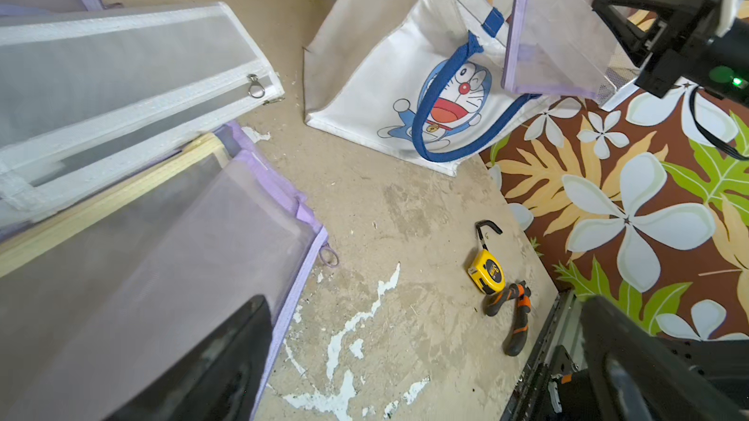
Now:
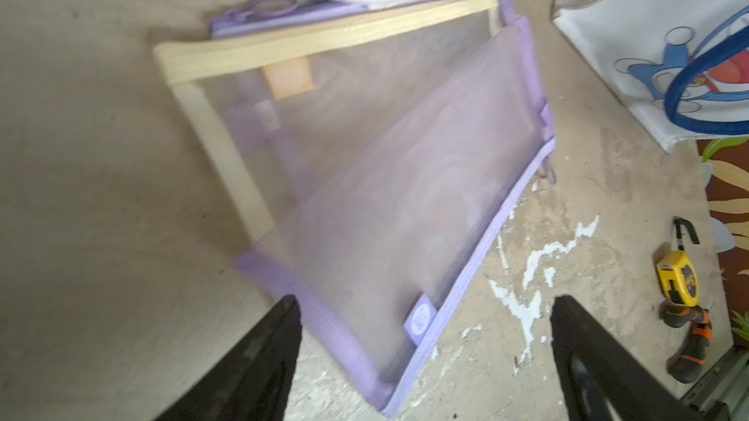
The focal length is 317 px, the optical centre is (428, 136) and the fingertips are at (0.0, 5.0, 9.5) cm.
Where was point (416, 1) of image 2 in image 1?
[106, 186]
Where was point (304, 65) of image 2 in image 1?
out of view
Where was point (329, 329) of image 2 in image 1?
out of view
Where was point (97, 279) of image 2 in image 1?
out of view
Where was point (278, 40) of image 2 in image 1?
out of view
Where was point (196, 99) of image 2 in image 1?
out of view
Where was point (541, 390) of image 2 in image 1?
out of view
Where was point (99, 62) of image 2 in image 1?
out of view
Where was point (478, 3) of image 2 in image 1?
[198, 153]
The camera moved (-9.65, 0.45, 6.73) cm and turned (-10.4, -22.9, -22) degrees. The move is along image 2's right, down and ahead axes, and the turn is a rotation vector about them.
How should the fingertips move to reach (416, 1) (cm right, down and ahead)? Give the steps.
Match in image 1: (106, 186)
Lens distortion: small
Without the rotation = (106, 186) rotated by (10.4, 22.9, 22) degrees = (304, 49)
Shift in x = 304 − 416 = -112 px
Pixels from centre = 304 − 428 = -124 px
Depth = (focal length × move right − pixels from centre × move ahead) ÷ shift = (317 × (-9.65) − (-124) × 6.73) ÷ (-112) = (-3059.05 − (-834.52)) ÷ (-112) = -2224.53 ÷ (-112) = 19.9 cm
Right of the camera ≈ -0.8 cm
Down from the camera ≈ -7.9 cm
From the fingertips = (right, down, depth) − fingertips = (-0.8, -7.9, 19.9) − (0.0, 5.0, 9.5) = (-0.8, -12.9, 10.4) cm
Would closing now pinch that exact spot? no
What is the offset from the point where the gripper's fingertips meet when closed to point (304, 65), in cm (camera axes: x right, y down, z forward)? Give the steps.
Match in image 1: out of view, so can't triangulate
Depth by eye ≈ 15.7 cm
Right of the camera ≈ -6.2 cm
Down from the camera ≈ -3.3 cm
From the fingertips = (right, down, depth) − fingertips = (-6.2, -3.3, 15.7) − (0.0, 5.0, 9.5) = (-6.2, -8.3, 6.2) cm
Would closing now pinch that exact spot? no
